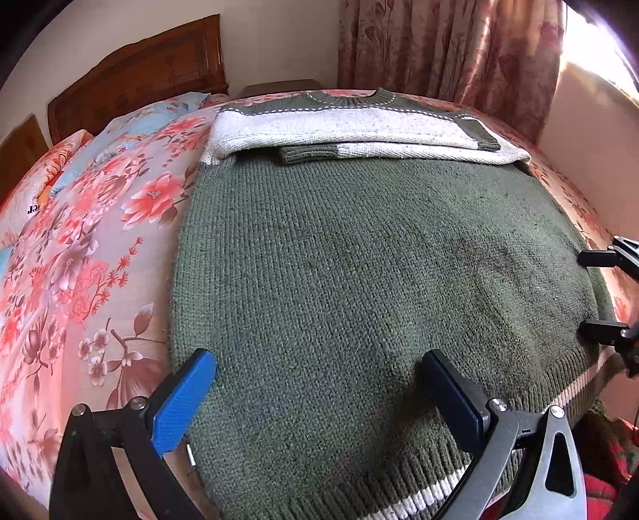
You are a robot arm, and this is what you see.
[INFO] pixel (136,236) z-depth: 16.6 cm
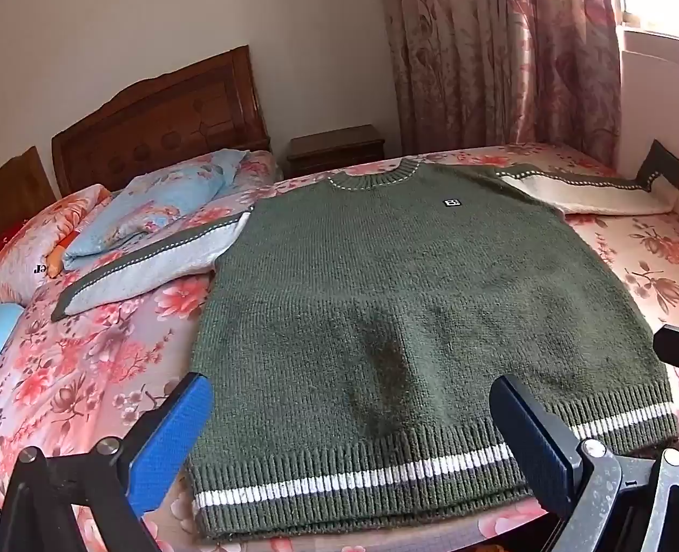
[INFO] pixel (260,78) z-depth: 155.9 cm
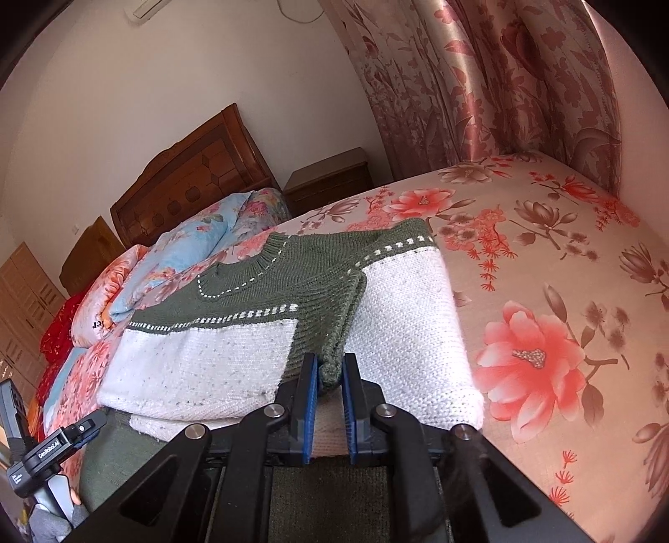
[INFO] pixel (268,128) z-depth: 133.6 cm
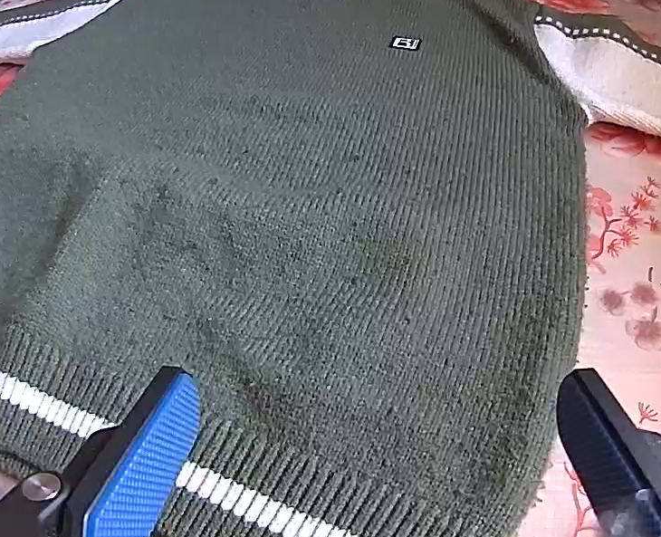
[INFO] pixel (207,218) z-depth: 26.8 cm
